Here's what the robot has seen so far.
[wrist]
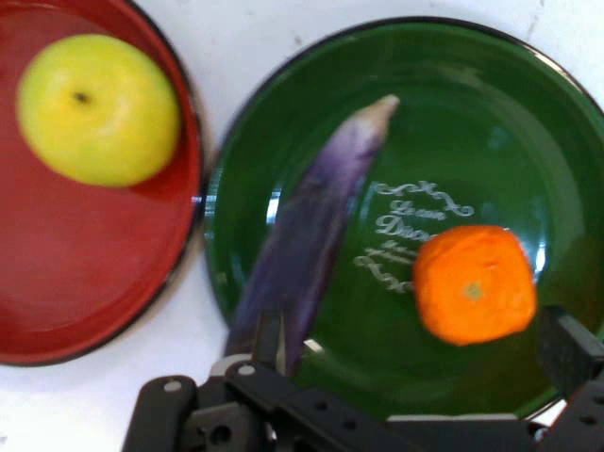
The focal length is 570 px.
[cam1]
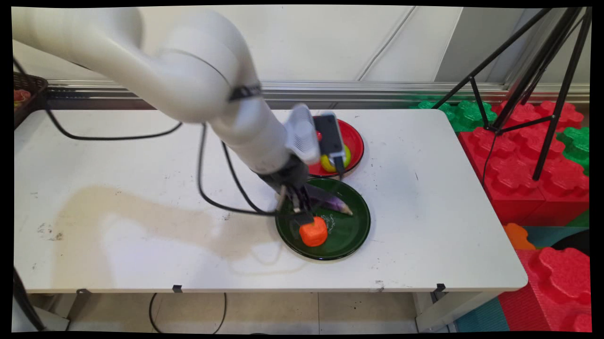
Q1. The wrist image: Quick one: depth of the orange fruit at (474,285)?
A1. The orange fruit at (474,285) sits about 272 millimetres away.

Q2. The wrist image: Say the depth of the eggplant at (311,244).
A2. Close to 289 millimetres.

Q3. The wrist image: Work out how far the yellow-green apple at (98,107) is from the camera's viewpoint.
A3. It's about 303 millimetres away.

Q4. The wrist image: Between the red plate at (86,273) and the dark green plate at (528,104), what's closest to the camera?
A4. Pretty sure it's the dark green plate.

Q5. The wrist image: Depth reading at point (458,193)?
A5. Estimated at 322 millimetres.

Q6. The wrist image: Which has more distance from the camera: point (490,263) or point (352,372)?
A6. Point (352,372) lies farther out.

